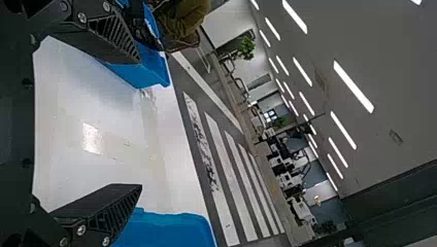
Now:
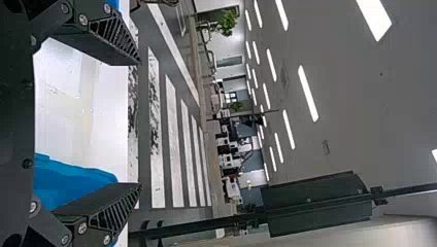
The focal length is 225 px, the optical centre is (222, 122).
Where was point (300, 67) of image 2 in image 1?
[334, 63]
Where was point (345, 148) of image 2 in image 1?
[421, 132]
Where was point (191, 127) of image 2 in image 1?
[241, 155]
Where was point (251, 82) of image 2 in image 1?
[287, 95]
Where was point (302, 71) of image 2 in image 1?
[338, 66]
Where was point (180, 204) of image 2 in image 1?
[254, 236]
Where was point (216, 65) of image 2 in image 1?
[248, 89]
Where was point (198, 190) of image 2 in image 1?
[267, 218]
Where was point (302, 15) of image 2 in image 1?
[319, 14]
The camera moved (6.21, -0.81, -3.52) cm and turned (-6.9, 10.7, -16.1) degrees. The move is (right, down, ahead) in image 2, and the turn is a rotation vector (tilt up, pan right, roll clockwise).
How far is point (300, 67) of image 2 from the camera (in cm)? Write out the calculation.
Match in image 1: (334, 63)
Lens distortion: small
Corrected for the turn = (334, 63) rotated by (6.9, -10.7, 16.1) degrees = (303, 66)
Disparity in x = 303 - 300 = 3 px, too small to triangulate
Depth by eye ~ 487.1 cm
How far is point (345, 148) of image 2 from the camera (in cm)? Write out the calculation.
Match in image 1: (421, 132)
Lens distortion: small
Corrected for the turn = (421, 132) rotated by (6.9, -10.7, 16.1) degrees = (350, 148)
Disparity in x = 350 - 345 = 5 px, too small to triangulate
Depth by eye ~ 351.9 cm
